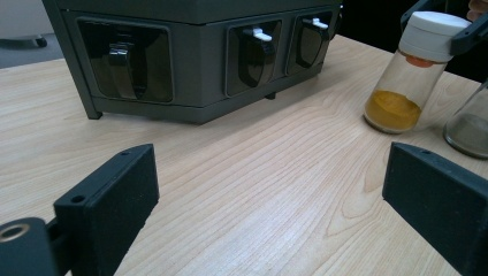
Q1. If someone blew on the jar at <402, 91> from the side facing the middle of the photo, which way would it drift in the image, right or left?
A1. Right

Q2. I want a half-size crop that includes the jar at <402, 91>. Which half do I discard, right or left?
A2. Left

